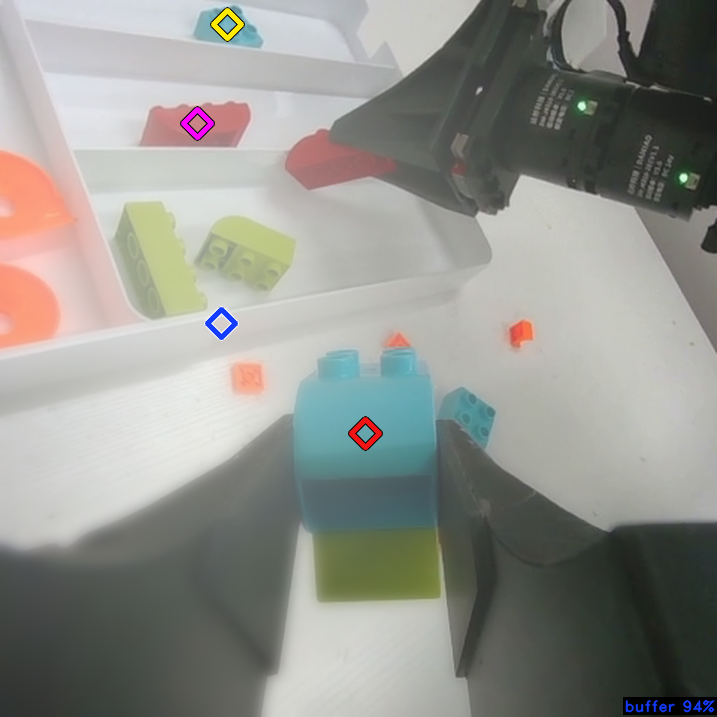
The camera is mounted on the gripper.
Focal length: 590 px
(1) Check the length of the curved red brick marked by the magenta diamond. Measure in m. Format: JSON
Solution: {"result_m": 0.058}
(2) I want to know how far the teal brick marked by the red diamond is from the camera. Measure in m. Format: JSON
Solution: {"result_m": 0.132}
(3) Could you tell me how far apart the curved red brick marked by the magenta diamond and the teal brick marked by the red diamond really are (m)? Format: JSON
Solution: {"result_m": 0.276}
